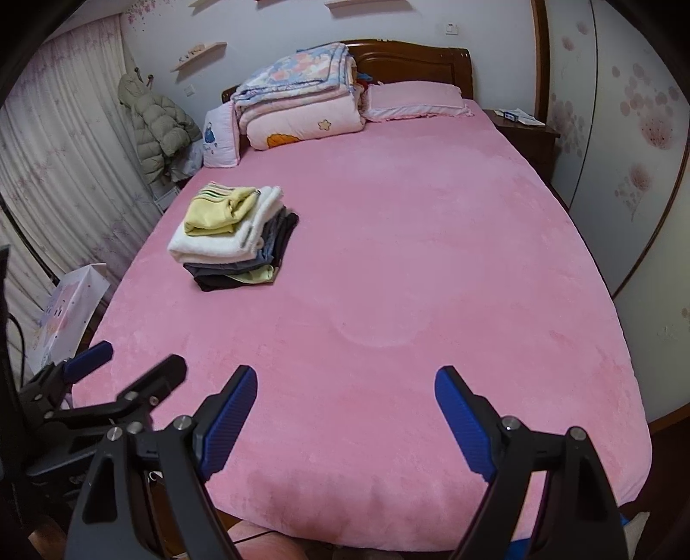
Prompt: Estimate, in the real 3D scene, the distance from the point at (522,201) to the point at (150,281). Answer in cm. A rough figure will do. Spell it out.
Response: One hundred thirty centimetres.

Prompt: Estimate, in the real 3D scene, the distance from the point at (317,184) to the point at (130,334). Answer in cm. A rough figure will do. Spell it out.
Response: Eighty-four centimetres.

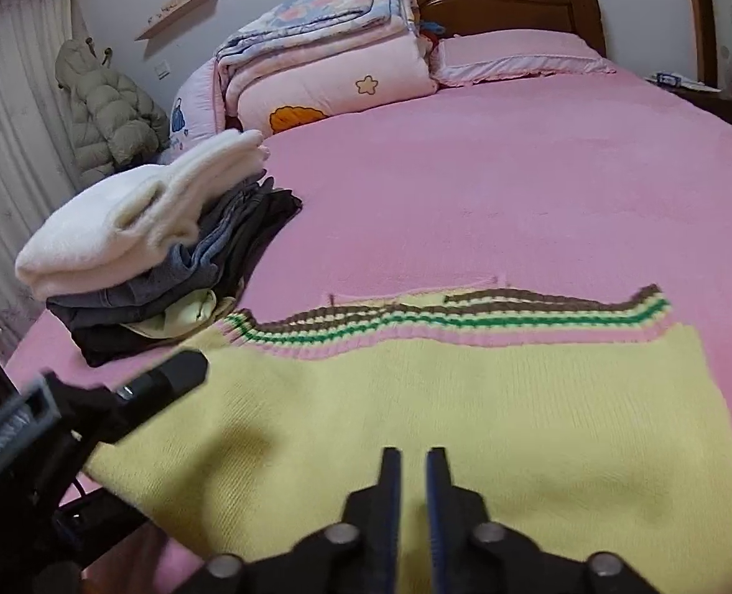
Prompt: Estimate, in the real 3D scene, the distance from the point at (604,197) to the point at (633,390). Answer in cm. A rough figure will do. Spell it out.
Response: Twenty-six centimetres.

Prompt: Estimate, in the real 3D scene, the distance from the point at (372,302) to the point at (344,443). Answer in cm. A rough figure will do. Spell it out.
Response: Thirteen centimetres.

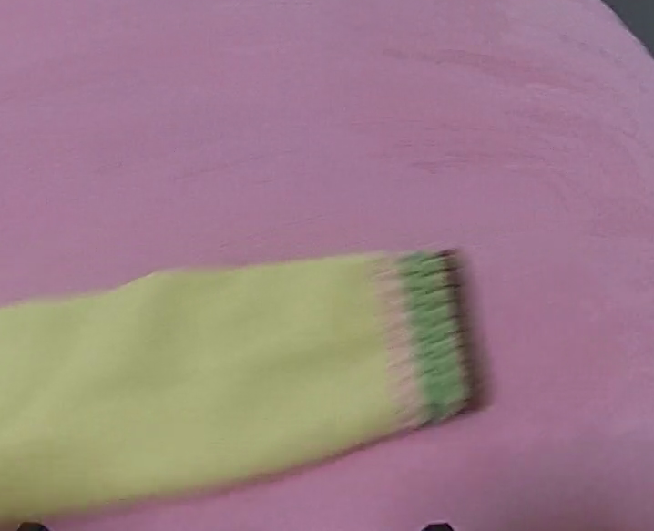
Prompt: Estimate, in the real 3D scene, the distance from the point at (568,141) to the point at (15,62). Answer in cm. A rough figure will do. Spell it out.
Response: Thirty-six centimetres.

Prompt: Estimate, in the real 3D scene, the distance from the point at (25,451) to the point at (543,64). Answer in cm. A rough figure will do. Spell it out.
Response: Thirty-three centimetres.

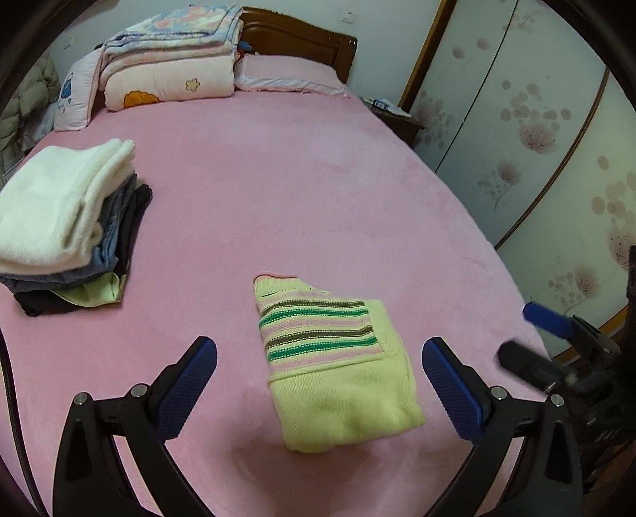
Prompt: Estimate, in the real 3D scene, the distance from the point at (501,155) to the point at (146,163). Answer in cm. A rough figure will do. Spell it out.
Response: One hundred fifty-seven centimetres.

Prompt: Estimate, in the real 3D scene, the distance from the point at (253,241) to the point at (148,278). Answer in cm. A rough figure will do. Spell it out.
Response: Seventeen centimetres.

